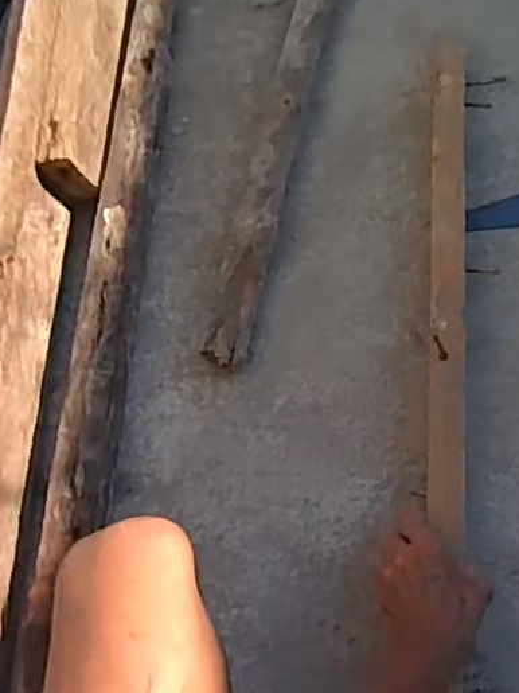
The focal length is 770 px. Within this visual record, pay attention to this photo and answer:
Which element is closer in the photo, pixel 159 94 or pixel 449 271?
pixel 449 271

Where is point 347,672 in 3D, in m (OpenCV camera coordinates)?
(0.081, 0.303, 0.680)

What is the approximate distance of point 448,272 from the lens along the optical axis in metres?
0.763

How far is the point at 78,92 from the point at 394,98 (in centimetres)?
35.2

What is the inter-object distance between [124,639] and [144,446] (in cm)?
31.8

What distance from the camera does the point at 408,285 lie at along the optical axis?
2.691ft

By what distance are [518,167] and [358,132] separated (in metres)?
0.187

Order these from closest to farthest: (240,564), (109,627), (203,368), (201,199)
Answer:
1. (109,627)
2. (240,564)
3. (203,368)
4. (201,199)

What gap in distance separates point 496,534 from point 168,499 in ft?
1.052

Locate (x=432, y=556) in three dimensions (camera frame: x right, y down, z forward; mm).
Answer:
(143, 174, 609)

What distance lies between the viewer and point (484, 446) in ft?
2.393

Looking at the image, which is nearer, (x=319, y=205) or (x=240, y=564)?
(x=240, y=564)

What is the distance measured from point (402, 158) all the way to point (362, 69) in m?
0.135

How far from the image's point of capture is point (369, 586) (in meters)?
0.705

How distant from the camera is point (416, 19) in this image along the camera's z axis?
38.35 inches

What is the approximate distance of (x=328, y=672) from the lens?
68.1 centimetres

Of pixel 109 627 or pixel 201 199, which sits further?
pixel 201 199

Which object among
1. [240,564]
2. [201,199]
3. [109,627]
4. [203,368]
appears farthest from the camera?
[201,199]

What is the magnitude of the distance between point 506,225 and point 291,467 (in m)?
0.359

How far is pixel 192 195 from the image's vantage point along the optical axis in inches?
35.64

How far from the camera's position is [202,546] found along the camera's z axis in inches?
28.83

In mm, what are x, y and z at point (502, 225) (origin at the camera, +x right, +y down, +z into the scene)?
(269, -132, 839)

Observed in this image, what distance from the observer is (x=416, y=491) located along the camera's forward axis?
28.95 inches
